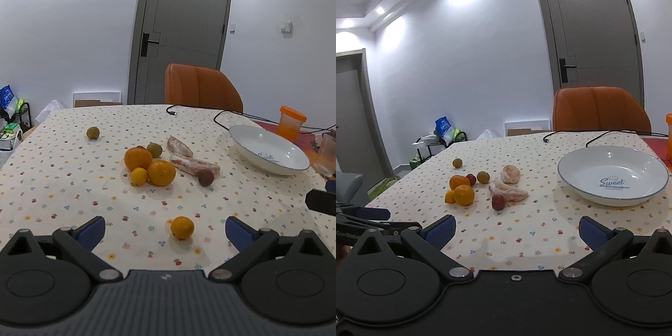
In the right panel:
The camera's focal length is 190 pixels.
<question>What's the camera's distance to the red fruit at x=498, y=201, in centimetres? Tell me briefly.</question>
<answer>The depth of the red fruit at x=498, y=201 is 31.2 cm.</answer>
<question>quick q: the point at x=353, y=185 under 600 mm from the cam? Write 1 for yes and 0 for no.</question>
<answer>0</answer>
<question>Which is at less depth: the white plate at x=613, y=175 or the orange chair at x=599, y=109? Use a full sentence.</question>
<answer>Of the white plate at x=613, y=175 and the orange chair at x=599, y=109, the camera is closer to the white plate.</answer>
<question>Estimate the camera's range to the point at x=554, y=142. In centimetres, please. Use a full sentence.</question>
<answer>Relative to the camera, the point at x=554, y=142 sits at a depth of 57.0 cm.</answer>
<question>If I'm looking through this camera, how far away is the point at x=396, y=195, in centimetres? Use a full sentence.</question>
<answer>From the viewpoint of this photo, the point at x=396, y=195 is 43.4 cm away.</answer>
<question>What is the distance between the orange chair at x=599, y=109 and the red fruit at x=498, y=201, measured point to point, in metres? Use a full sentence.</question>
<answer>The distance of the orange chair at x=599, y=109 from the red fruit at x=498, y=201 is about 0.693 m.</answer>
